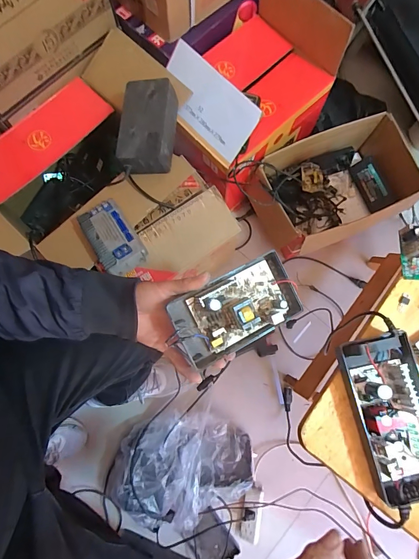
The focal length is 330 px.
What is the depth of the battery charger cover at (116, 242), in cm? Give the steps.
Opposite edges: (92, 208), (131, 270)
Real size ≈ 15.2 cm
Apparent size = √((131 - 92)² + (270 - 208)²) = 73 px
Depth = focal length · real size / apparent size = 330 · 15.2 / 73 = 68.7 cm
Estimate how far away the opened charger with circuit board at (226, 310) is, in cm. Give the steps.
Opposite edges: (178, 344), (293, 284)
Real size ≈ 17.1 cm
Apparent size = √((293 - 178)² + (344 - 284)²) = 130 px
Depth = focal length · real size / apparent size = 330 · 17.1 / 130 = 43.4 cm
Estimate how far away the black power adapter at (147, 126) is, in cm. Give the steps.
Opposite edges: (154, 79), (141, 174)
Real size ≈ 21.4 cm
Apparent size = √((154 - 141)² + (174 - 79)²) = 96 px
Depth = focal length · real size / apparent size = 330 · 21.4 / 96 = 73.6 cm
